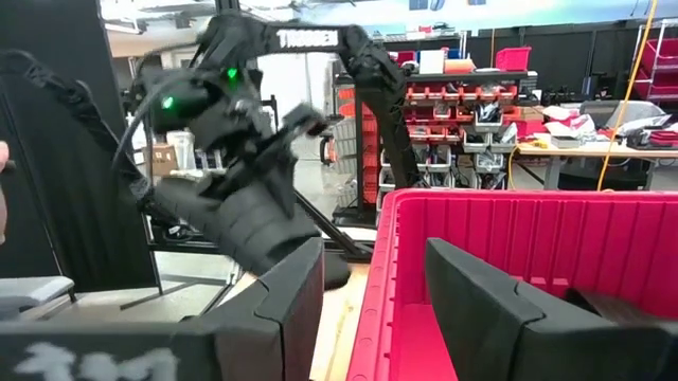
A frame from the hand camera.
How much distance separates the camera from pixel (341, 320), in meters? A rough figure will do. 0.6
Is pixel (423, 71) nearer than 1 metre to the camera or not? no
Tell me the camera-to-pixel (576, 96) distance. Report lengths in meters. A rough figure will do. 3.9
